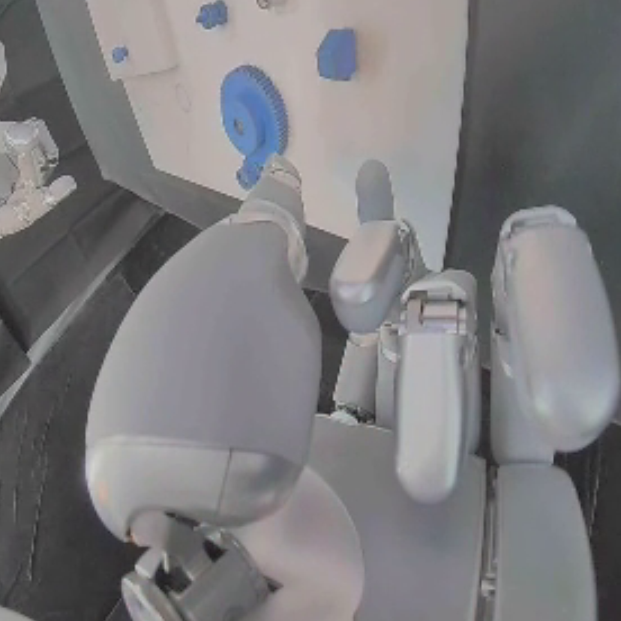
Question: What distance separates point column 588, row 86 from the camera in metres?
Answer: The camera sees point column 588, row 86 at a depth of 0.081m.

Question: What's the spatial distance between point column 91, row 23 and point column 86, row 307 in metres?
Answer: A straight line from point column 91, row 23 to point column 86, row 307 would be 0.975m long.

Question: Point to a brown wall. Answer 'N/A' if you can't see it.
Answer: N/A

